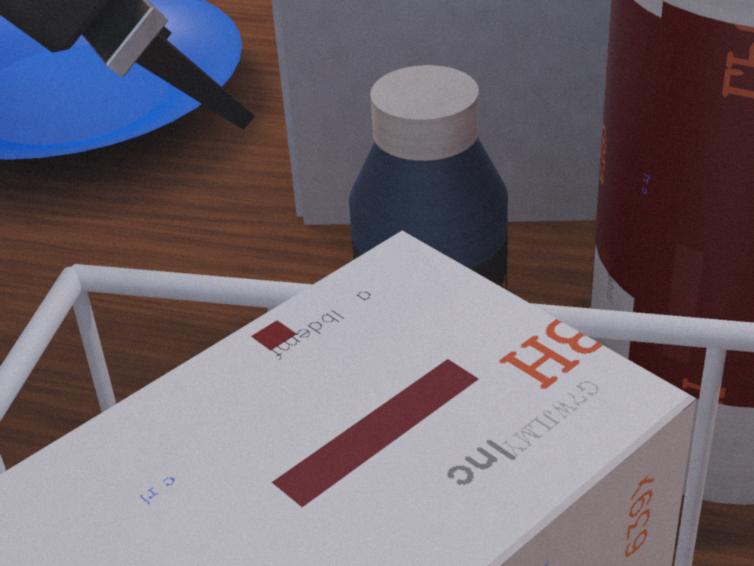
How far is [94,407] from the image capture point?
415 millimetres

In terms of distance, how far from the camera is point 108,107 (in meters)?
0.567

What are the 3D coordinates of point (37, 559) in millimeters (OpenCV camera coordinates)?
(-47, 38, 169)

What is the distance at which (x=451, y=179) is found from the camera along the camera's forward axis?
1.115 feet

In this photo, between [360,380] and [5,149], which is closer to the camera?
[360,380]

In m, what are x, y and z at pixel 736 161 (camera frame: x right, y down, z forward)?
(0.087, -0.029, 0.296)

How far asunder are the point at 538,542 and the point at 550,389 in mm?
28

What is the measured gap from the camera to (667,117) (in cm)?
30.2

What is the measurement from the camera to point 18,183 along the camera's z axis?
0.528 metres

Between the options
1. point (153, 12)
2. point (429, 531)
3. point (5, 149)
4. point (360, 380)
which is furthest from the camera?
point (5, 149)

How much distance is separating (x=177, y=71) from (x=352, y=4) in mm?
116

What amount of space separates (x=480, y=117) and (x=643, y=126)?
0.495 ft

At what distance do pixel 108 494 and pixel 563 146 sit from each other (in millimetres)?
316

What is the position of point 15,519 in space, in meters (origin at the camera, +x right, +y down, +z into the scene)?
(-0.052, 0.034, 0.175)

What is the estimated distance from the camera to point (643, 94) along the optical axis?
30.6 cm

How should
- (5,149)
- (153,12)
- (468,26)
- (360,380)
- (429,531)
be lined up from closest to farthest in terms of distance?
(429,531) < (360,380) < (153,12) < (468,26) < (5,149)

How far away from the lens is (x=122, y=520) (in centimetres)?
17.4

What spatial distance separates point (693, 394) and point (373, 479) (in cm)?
19.1

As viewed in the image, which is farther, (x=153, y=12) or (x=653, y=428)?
(x=153, y=12)

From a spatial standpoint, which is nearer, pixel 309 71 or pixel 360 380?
pixel 360 380

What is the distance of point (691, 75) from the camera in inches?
11.43

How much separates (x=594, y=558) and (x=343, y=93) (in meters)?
0.293

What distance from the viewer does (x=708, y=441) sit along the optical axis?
263 millimetres
